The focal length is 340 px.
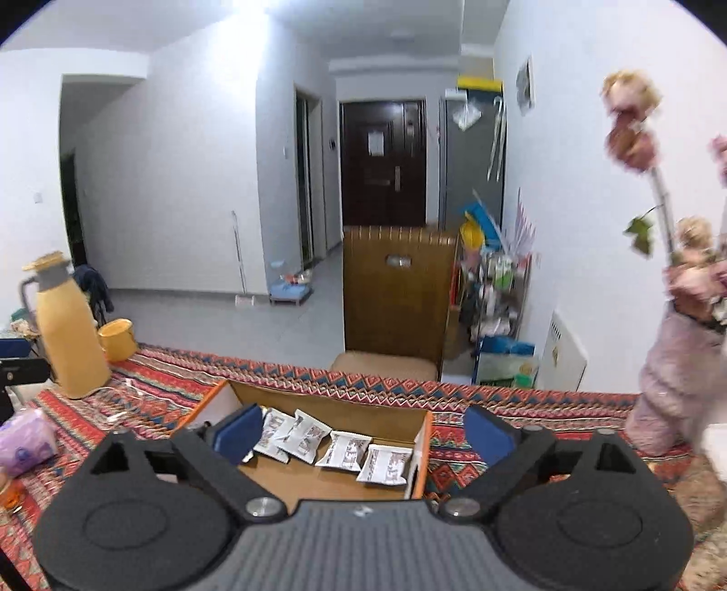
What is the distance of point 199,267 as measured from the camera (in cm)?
292.3

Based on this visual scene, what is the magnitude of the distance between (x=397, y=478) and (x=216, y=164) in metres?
2.89

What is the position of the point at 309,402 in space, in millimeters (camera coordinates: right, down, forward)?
(-84, 110, 493)

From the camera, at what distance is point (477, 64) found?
8.167 feet

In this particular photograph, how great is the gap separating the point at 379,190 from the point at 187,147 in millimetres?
2685

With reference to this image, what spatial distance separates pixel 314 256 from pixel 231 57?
247.9 centimetres

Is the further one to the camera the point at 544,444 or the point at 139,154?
the point at 139,154

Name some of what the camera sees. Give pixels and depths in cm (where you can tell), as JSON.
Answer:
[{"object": "yellow flask", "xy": [68, 327]}, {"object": "cup", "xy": [117, 338], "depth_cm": 66.2}]

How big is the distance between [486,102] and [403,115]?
6.425 feet

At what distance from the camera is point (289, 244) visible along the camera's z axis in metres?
3.24

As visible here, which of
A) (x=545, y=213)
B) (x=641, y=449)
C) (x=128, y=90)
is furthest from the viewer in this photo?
(x=128, y=90)

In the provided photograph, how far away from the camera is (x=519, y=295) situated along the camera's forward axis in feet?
6.11

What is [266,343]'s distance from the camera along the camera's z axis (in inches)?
89.65

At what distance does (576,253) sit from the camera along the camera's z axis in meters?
1.08

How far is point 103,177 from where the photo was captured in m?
2.68

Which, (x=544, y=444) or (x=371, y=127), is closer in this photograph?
(x=544, y=444)

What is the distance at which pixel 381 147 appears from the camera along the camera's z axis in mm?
4115

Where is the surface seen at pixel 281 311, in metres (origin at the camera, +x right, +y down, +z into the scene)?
(-0.696, -0.141, 2.757)
